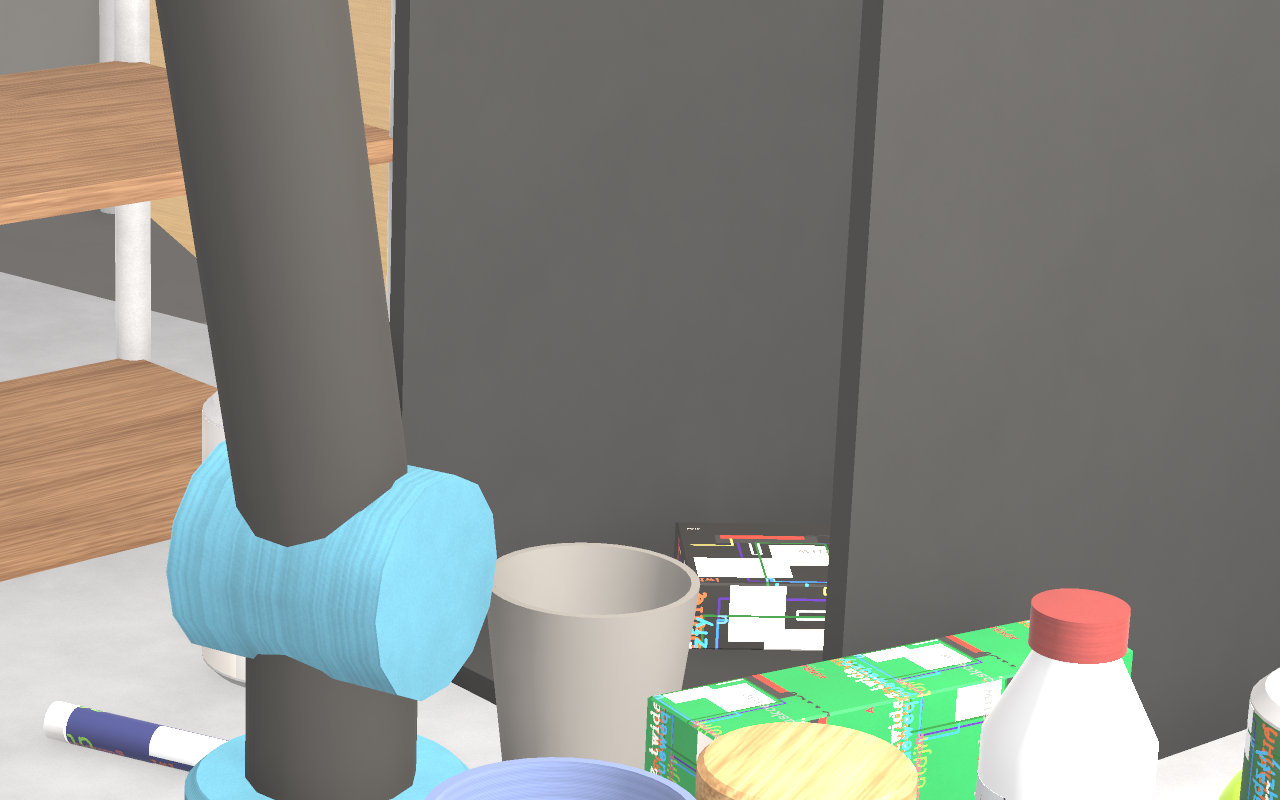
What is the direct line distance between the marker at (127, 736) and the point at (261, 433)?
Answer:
~20.7 cm.
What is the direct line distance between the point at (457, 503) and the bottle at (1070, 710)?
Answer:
~21.6 cm.
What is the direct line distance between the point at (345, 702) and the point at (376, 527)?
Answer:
~6.6 cm.
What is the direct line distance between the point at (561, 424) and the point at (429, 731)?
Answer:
~16.0 cm.
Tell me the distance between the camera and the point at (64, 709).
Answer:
~117.0 cm.
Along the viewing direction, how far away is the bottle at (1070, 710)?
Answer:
~94.7 cm.
